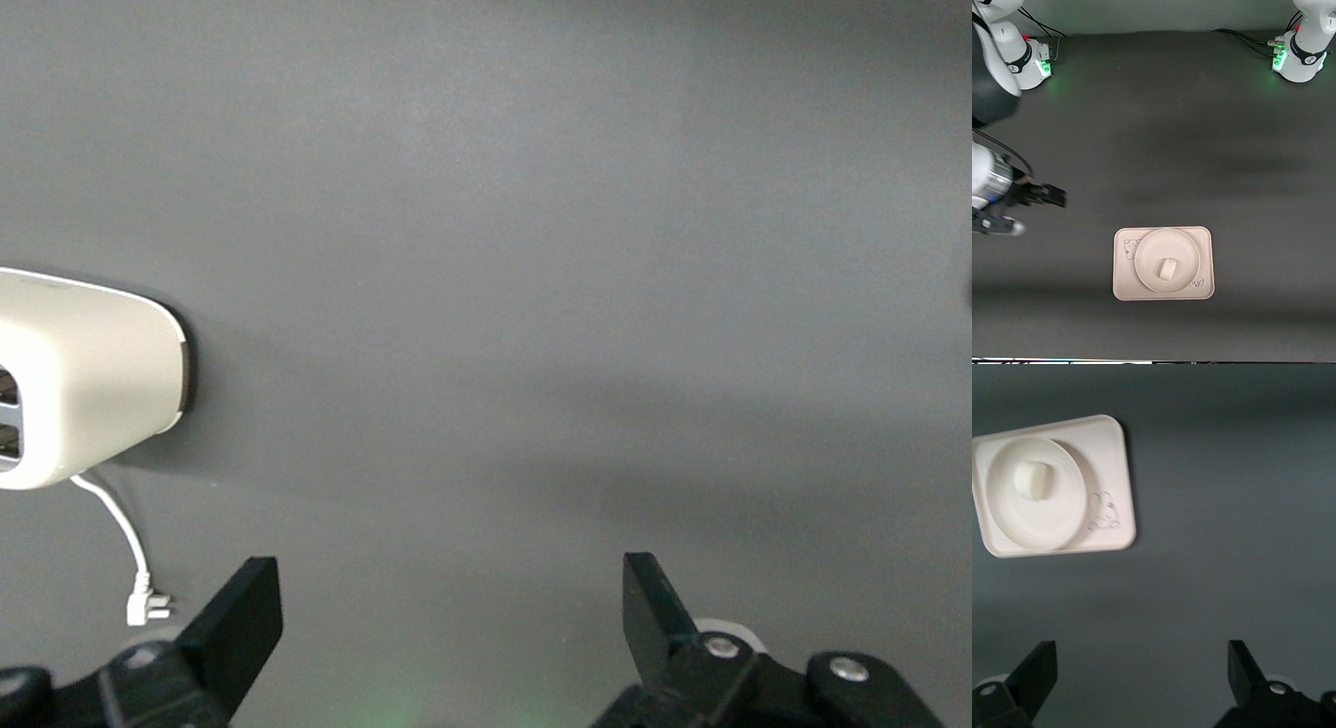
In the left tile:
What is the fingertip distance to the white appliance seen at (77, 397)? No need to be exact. It measures 40 cm.
